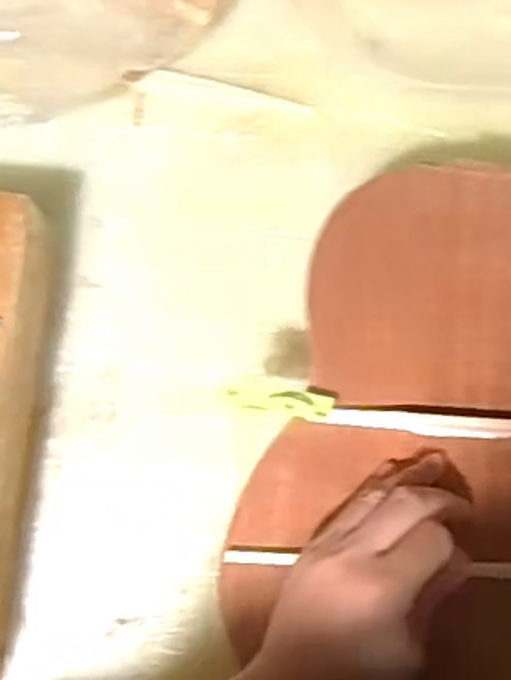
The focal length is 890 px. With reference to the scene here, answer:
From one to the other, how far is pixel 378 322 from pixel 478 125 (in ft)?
0.595

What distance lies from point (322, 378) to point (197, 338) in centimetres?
12.0

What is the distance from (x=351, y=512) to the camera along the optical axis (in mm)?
426

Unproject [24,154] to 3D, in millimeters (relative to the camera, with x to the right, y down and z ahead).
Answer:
(-142, -112, 615)

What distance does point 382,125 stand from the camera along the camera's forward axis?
0.603 metres

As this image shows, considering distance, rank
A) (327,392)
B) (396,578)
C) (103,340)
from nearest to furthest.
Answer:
1. (396,578)
2. (327,392)
3. (103,340)

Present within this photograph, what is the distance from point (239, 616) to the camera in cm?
44.6

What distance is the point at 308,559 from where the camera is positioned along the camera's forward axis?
0.414 meters

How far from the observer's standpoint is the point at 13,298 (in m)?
0.503

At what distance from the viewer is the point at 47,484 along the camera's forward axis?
21.34 inches

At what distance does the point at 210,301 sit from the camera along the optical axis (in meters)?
0.581

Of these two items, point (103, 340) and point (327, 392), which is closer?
point (327, 392)

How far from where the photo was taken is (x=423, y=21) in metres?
0.614

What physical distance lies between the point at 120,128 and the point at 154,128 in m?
0.020

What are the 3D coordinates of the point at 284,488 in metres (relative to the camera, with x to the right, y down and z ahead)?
(0.015, 0.078, 0.465)

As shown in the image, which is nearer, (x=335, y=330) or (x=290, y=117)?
(x=335, y=330)

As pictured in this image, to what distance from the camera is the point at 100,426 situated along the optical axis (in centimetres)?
55.4

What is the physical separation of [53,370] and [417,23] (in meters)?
0.323

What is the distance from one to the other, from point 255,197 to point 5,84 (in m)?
0.157

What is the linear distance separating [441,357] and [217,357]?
15.5 cm

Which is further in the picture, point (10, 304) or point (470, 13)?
point (470, 13)

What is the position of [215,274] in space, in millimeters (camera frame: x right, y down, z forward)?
(-23, -39, 583)

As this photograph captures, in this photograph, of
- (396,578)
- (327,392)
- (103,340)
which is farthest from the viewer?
(103,340)
